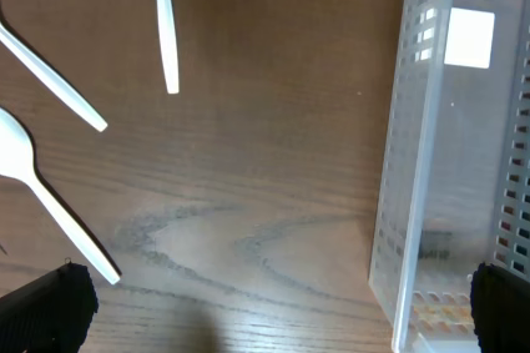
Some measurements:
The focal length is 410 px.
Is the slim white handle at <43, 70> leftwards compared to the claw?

Yep

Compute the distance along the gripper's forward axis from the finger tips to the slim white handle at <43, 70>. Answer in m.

0.217 m

